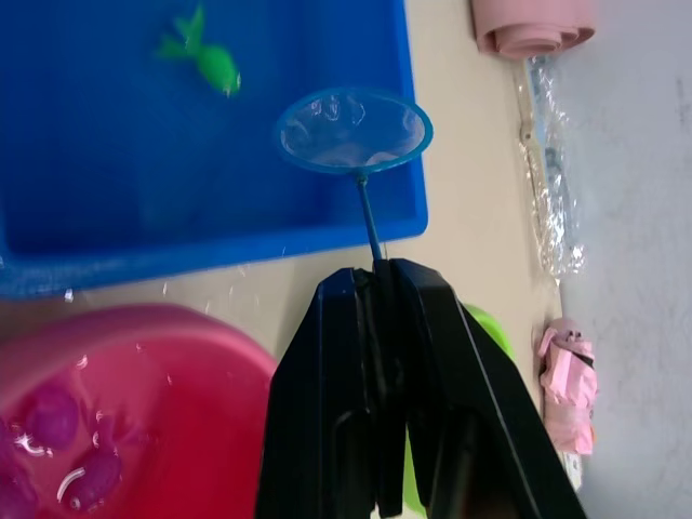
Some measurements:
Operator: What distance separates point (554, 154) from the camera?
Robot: 58.5 cm
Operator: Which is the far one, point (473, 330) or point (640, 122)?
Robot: point (640, 122)
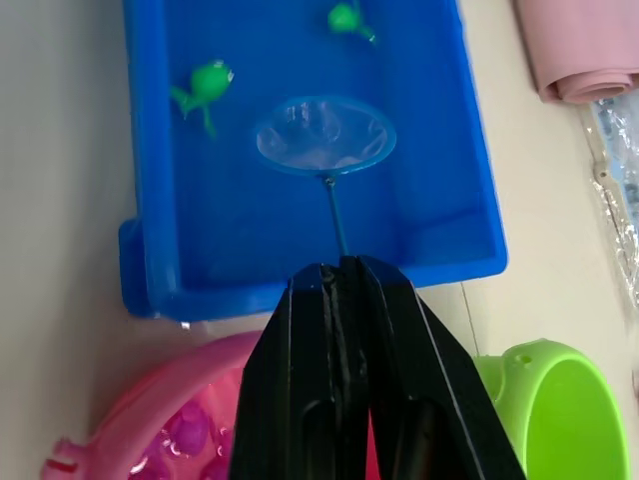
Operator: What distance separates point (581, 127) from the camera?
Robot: 50.5 cm
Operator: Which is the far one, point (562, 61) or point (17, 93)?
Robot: point (562, 61)
